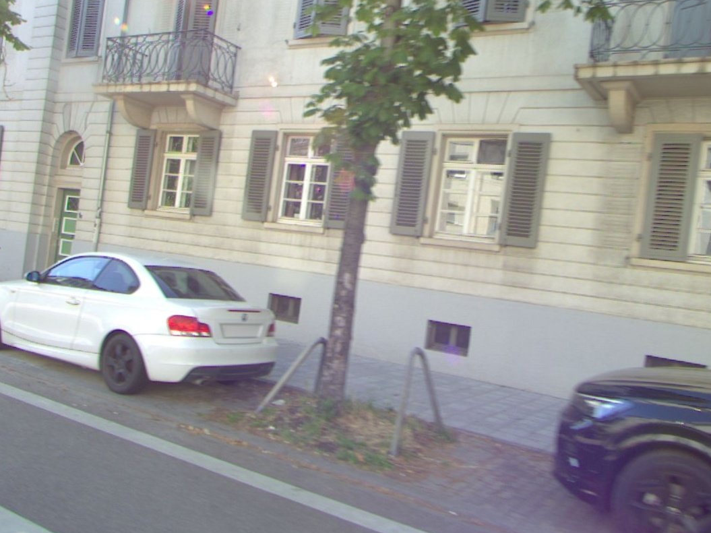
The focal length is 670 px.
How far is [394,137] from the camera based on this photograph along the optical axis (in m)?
6.40

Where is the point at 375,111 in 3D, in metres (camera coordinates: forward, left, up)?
(5.79, -0.18, 1.29)

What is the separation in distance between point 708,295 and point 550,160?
112 inches

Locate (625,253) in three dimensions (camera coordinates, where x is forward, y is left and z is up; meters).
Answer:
(9.23, -3.79, 0.18)

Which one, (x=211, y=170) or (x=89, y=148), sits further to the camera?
(x=89, y=148)

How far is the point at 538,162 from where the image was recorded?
32.6 feet

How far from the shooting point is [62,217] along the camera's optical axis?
54.5ft

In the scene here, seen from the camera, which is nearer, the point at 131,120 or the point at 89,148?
the point at 131,120

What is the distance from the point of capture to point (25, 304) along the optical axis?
788 centimetres

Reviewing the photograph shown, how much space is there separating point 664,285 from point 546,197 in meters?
2.05

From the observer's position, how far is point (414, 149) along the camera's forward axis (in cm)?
1101

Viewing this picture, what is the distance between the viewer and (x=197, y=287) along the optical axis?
715 centimetres

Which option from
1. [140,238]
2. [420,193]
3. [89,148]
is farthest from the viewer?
[89,148]

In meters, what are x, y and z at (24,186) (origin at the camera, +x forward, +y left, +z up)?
(16.36, 8.02, 1.87)

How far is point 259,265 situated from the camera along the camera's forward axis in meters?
12.6

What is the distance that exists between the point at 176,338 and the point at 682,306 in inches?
258

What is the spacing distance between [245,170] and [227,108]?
1.35m

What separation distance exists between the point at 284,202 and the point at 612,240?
6.14 m

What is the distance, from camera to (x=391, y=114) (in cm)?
602

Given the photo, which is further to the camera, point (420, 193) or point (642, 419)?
point (420, 193)

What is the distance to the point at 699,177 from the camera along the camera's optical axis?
8.85m

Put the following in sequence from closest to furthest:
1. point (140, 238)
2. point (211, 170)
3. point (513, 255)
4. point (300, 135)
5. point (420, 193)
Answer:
point (513, 255), point (420, 193), point (300, 135), point (211, 170), point (140, 238)

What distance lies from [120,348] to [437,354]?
17.2ft
